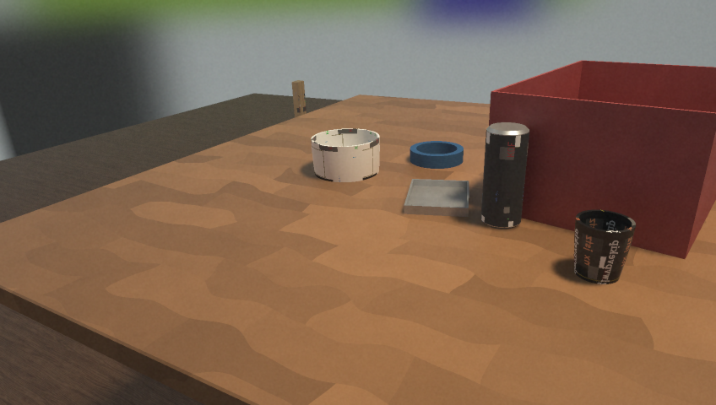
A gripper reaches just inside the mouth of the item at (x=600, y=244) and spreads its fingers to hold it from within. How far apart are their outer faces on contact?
5 cm
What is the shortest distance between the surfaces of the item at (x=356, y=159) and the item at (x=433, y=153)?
6 cm
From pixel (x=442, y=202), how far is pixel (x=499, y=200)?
12 cm
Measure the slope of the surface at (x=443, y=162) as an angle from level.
90 deg
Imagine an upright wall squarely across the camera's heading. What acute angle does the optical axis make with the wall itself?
67 deg
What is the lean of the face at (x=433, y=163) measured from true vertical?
0 deg
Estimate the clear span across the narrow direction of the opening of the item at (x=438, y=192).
9 cm
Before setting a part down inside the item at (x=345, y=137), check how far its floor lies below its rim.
6 cm
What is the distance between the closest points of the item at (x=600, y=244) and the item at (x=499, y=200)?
10 cm
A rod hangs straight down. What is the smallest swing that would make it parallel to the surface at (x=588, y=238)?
3 deg
